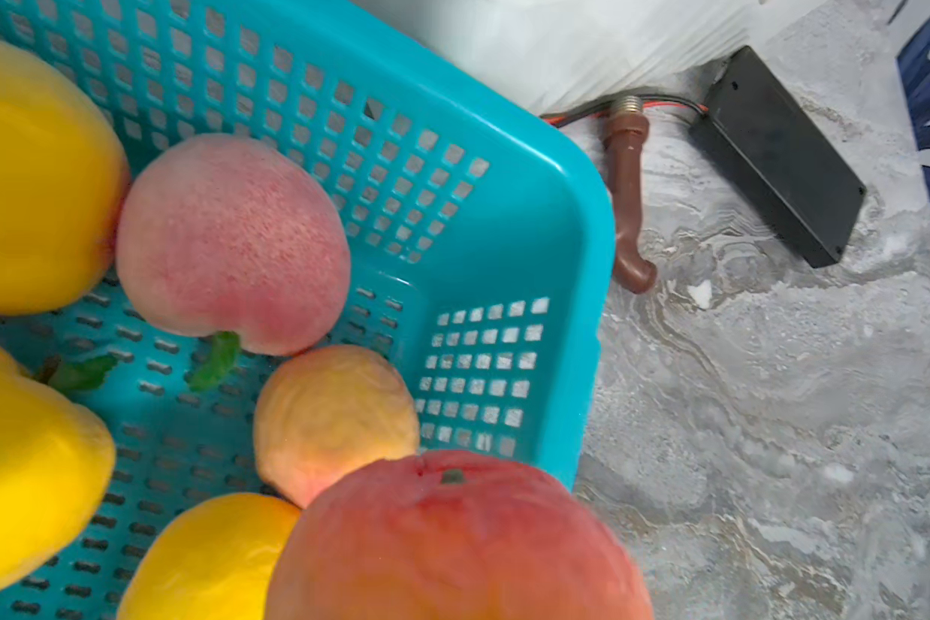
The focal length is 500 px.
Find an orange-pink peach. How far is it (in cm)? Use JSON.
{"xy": [234, 258], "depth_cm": 16.4}
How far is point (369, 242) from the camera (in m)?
0.243
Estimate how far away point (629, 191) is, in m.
0.297
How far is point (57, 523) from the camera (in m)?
0.162
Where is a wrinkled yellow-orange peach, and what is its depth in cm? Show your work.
Pixel: (335, 421)
Edges: (255, 454), (404, 381)
Size in pixels = sqrt((404 - 255)^2 + (454 - 381)^2) = 166 px
Actual size: about 6.2 cm
Distance from the camera = focal length * actual size / size in pixels = 500 * 6.2 / 166 = 18.7 cm
